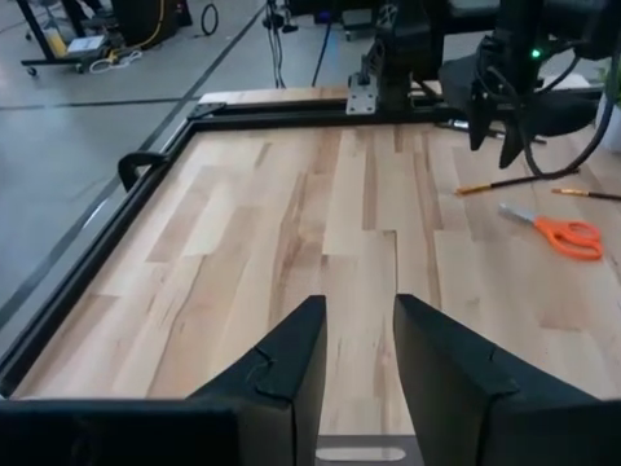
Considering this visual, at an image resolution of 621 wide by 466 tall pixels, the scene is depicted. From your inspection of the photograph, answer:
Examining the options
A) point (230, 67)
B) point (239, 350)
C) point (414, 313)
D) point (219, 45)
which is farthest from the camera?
point (219, 45)

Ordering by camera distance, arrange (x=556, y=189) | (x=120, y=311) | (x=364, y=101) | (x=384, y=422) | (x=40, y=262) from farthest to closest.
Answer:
(x=40, y=262)
(x=364, y=101)
(x=556, y=189)
(x=120, y=311)
(x=384, y=422)

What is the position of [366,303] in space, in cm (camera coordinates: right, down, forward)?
(5.9, 7.3, 43.3)

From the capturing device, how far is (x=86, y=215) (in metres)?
2.213

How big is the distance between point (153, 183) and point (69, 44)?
15.208ft

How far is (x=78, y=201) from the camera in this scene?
7.616ft

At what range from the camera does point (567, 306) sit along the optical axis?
398mm

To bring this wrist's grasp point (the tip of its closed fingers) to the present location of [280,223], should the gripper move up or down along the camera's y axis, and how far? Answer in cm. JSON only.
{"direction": "up", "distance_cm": 3.3}

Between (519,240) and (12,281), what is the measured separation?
2.117 m

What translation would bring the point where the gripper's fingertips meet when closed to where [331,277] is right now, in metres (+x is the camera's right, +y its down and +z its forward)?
(0.011, 0.030, 0.357)

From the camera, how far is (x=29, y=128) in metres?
3.154

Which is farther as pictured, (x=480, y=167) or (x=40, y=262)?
(x=40, y=262)

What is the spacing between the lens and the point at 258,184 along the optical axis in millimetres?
628

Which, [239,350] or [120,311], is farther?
[120,311]

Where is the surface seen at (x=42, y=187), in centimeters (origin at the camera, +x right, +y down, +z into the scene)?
(-157.2, -26.9, 248.8)

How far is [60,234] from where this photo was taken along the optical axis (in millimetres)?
2111

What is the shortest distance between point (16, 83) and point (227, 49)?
1.997 m

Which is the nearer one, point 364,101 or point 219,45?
point 364,101

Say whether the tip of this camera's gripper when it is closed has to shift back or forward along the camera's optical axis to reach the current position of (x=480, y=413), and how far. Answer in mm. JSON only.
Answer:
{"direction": "back", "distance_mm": 49}

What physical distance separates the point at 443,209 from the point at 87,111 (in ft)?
11.314

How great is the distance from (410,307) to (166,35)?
5.208 metres

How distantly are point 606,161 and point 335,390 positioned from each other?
1.642 feet

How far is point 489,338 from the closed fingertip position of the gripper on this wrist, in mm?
324

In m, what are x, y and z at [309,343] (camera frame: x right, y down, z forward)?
(0.000, 0.020, 0.076)

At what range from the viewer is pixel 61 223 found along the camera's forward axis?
218.8 centimetres

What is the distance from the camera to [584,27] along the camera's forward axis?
0.351 meters

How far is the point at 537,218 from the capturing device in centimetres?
48.9
